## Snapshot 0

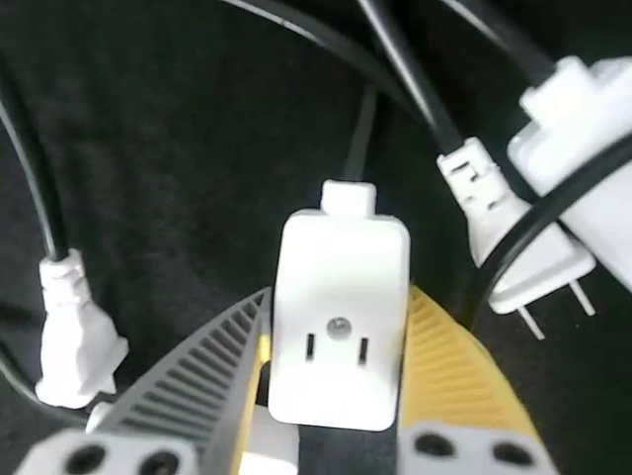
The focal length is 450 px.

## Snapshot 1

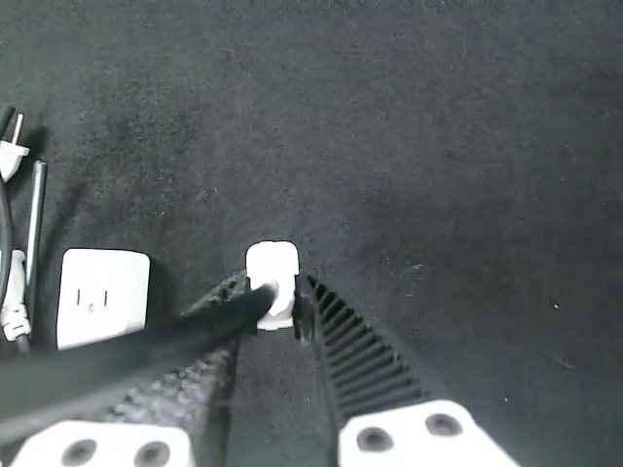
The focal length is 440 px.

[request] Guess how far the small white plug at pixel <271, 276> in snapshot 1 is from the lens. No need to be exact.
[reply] That's 5 inches.
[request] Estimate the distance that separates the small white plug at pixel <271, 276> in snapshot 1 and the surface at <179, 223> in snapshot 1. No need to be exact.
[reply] Roughly 3 inches.
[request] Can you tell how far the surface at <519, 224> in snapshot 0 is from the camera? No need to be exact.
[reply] About 4 inches.
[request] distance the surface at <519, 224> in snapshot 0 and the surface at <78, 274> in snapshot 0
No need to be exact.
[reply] 4 inches or so.
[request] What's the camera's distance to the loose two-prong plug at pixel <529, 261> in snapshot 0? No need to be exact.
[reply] Depth: 4 inches.
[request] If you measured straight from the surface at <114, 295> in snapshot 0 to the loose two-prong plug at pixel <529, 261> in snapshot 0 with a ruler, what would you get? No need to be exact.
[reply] approx 4 inches
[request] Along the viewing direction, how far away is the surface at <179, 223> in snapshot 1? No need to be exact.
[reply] Roughly 8 inches from the viewpoint.
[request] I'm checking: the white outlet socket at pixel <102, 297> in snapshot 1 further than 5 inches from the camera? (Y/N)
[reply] Y
